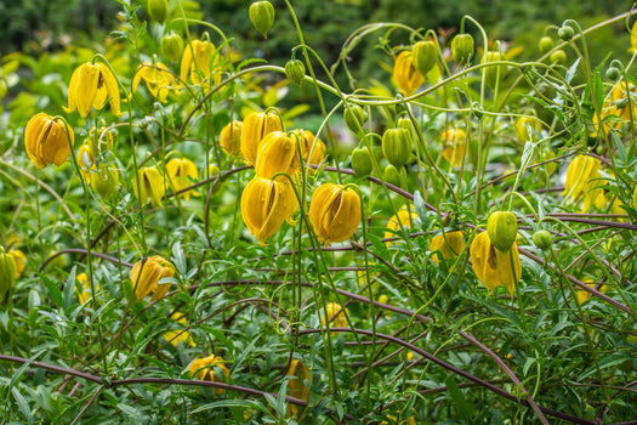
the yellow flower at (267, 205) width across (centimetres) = 3
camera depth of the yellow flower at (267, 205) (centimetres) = 51
